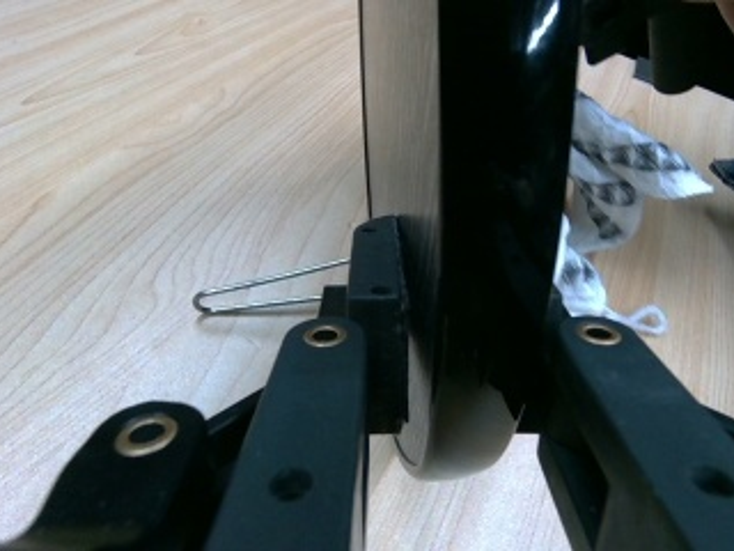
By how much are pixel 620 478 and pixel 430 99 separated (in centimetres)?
5.1

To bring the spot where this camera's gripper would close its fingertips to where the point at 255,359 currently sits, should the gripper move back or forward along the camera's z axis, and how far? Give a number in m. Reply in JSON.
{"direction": "forward", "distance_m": 0.087}

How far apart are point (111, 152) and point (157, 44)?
0.367ft

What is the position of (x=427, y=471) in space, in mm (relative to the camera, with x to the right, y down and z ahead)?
(11, 35, 89)

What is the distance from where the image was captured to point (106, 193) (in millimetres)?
237

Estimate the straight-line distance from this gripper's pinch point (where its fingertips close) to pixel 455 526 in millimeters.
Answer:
107

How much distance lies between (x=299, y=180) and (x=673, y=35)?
18.8cm

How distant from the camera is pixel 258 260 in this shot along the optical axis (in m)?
0.225

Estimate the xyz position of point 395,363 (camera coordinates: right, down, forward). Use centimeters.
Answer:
(0.5, 1.5, 8.5)

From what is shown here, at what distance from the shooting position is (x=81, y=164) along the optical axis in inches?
9.73

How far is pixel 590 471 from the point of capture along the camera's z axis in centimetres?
7.1

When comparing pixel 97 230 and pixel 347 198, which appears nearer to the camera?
pixel 97 230

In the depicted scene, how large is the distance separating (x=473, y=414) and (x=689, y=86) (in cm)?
24.1

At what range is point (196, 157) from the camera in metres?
0.263

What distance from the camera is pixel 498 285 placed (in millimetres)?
67

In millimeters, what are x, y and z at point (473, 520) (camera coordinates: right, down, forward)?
(36, 83, 167)

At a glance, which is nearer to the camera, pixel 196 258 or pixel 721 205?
pixel 196 258

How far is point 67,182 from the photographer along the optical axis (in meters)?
0.238

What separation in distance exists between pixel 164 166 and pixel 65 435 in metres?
0.138

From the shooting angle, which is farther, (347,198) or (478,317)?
(347,198)

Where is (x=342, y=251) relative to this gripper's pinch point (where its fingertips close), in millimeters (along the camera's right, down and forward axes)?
(-22, -7, 130)

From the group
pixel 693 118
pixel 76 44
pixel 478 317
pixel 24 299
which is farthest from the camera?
pixel 693 118

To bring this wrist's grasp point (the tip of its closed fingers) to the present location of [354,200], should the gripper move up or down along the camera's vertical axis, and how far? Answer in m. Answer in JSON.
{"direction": "up", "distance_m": 0.034}

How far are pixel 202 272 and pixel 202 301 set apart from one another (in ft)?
0.052

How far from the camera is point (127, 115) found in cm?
27.6

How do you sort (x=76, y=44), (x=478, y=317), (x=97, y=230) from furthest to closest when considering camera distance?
(x=76, y=44)
(x=97, y=230)
(x=478, y=317)

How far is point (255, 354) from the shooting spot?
195 mm
